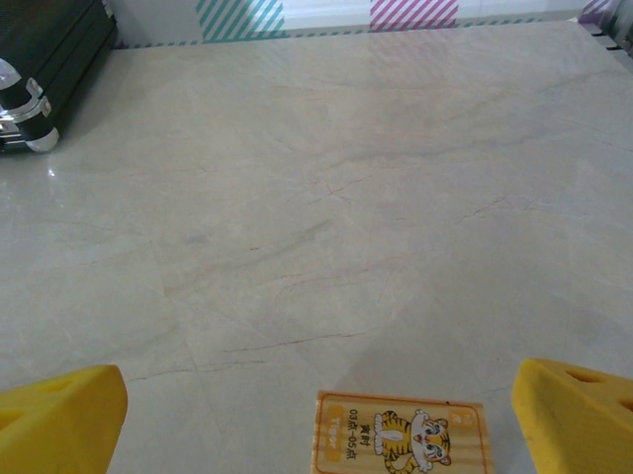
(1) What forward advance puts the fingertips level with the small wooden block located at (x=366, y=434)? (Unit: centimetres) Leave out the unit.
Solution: 2.4
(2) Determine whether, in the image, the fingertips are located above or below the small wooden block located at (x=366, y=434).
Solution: above
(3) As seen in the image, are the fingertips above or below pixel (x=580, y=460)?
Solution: above
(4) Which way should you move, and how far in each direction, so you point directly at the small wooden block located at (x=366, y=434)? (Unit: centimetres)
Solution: right 1.8, down 5.0
